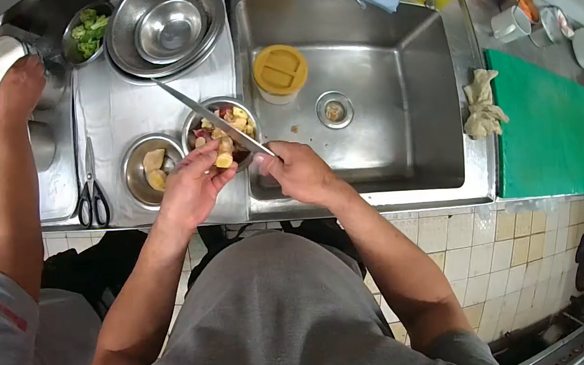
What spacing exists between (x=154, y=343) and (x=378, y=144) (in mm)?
848

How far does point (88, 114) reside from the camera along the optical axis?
22.43 inches

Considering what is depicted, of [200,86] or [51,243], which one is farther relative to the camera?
[51,243]

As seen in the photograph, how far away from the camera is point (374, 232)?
16.11 inches

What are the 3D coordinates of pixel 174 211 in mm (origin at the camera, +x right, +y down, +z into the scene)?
(-169, 41, 399)

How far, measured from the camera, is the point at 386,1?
0.57m

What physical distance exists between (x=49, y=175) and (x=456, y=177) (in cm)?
132.5

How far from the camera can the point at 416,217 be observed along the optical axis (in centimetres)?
157.4

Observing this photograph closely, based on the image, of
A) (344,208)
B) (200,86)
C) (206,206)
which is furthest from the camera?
(200,86)

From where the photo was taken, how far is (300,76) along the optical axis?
0.75 metres

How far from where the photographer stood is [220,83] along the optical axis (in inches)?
22.77

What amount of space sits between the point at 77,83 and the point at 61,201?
305mm

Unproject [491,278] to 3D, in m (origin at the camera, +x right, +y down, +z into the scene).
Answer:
(1.553, 0.680, 1.777)

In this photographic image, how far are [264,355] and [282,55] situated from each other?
72.6cm

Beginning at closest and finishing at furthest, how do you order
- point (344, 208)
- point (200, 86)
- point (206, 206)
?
point (344, 208) → point (206, 206) → point (200, 86)

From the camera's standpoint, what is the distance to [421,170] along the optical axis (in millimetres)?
967

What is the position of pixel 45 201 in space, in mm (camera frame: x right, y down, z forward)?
(-658, 36, 581)

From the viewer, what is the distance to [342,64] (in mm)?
957

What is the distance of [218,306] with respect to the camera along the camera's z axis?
290mm

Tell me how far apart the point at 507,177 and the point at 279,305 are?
2.281 ft

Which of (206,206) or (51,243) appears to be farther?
(51,243)

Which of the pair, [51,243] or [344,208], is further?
[51,243]

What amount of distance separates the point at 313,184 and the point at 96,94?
556 millimetres
